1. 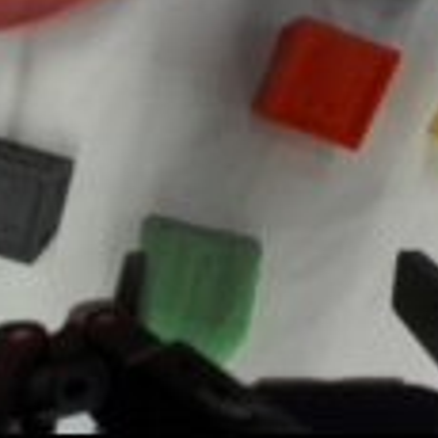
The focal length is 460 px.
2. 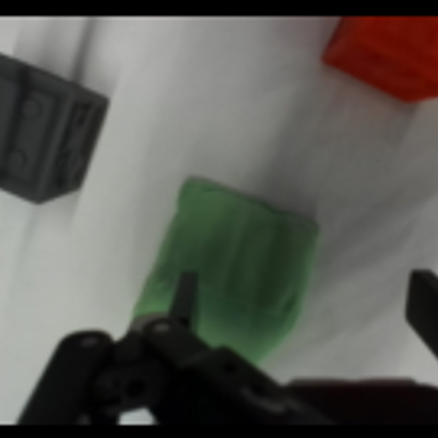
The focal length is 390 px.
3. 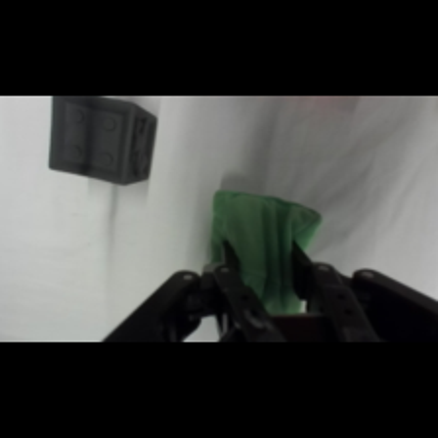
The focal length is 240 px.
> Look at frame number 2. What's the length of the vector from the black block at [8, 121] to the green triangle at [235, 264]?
Around 122 mm
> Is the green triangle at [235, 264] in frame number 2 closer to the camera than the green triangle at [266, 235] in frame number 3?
No
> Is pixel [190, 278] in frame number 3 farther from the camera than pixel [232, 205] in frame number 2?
No
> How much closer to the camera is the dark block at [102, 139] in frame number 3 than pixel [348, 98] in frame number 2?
53 mm
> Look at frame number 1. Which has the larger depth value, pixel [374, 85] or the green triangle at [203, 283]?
The green triangle at [203, 283]
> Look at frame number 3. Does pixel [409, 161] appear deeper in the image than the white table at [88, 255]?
No
